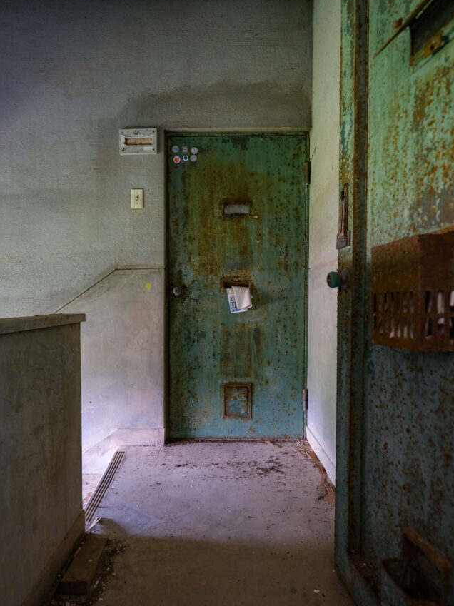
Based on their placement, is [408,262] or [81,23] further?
[81,23]

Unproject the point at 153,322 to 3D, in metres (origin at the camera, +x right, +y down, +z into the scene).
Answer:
(-0.58, 0.16, 2.95)

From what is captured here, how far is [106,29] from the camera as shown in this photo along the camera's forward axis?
297 cm

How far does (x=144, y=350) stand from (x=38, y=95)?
216cm

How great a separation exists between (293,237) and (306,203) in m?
0.29

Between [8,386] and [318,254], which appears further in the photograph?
[318,254]

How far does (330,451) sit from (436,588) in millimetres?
1437

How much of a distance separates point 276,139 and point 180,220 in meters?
1.00

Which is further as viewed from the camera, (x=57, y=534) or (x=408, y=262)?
(x=57, y=534)

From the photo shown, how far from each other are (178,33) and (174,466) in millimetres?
3215

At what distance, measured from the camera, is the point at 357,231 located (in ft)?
4.53

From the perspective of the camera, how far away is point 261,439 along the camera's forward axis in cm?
304

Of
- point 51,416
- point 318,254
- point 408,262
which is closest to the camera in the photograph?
point 408,262

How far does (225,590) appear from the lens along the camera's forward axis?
4.58ft

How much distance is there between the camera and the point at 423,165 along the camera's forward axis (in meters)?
1.04

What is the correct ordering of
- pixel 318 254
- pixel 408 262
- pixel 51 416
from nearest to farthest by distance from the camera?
pixel 408 262, pixel 51 416, pixel 318 254

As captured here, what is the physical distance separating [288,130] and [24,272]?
7.83ft

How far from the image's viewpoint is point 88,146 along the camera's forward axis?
2.98m

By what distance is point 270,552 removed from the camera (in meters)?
1.62

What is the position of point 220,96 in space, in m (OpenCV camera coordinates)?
(-0.05, -1.60, 2.98)

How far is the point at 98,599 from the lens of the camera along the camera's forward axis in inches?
52.5

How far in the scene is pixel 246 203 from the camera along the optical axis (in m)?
3.06

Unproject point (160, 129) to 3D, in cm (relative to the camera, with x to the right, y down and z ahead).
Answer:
(-52, -135, 298)
